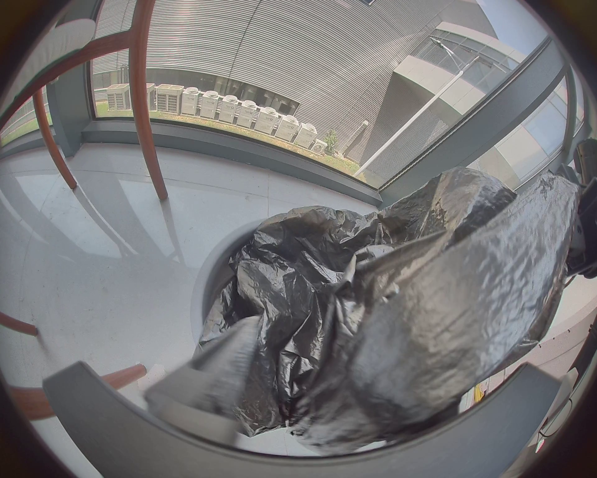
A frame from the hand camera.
Q1. For point (x=315, y=145) and point (x=371, y=204), whose distance to the camera is larger?
A1. Point (x=371, y=204)

Q2. whats closer to the camera point (x=329, y=185) or point (x=298, y=139)
A2. Point (x=298, y=139)

Q3. Calculate the distance from point (x=315, y=145) to point (x=371, y=204). [mm]
A3. About 462 mm

Q4. What's the distance to point (x=173, y=164) from the camera position, in mm?
A4. About 406 mm

Q5. What distance is point (x=332, y=100) from the camera at, in mm?
A5. About 437 mm

Q6. From the camera, how far is point (x=189, y=123), in mm?
A6. About 426 mm

